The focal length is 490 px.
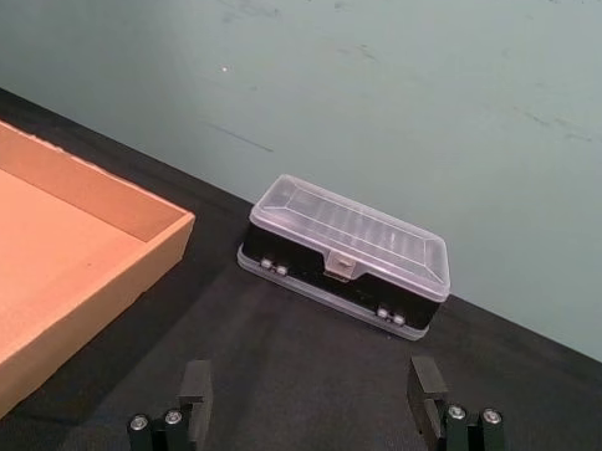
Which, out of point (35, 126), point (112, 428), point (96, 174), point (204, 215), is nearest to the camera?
point (112, 428)

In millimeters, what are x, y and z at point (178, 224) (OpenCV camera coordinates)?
(-82, -1, 326)

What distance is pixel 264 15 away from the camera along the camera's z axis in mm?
661

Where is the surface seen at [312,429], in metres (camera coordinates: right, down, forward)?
(0.006, 0.112, 0.275)

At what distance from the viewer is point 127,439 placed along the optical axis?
0.756 ft

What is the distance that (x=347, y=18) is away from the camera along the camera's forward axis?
0.632 meters

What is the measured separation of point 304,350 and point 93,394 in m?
0.134

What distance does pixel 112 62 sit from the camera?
2.492 feet

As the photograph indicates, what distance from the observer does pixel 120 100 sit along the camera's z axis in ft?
2.567

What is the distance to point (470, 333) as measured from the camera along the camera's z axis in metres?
0.415

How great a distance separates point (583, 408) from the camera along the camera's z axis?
38.6 cm

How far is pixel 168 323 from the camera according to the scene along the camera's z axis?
0.302m

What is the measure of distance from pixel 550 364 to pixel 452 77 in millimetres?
368

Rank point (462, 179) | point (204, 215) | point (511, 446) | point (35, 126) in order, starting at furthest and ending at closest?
point (462, 179)
point (35, 126)
point (204, 215)
point (511, 446)

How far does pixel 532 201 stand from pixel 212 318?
0.504m

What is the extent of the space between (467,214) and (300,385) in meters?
0.468

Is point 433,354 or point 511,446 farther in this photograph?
point 433,354

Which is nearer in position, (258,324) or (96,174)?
(258,324)

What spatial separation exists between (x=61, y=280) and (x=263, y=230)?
0.457ft

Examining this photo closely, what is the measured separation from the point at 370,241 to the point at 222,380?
0.156 m

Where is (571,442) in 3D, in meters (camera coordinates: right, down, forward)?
(0.184, 0.148, 0.349)

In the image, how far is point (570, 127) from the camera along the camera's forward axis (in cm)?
60.9

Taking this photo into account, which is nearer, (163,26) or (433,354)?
(433,354)
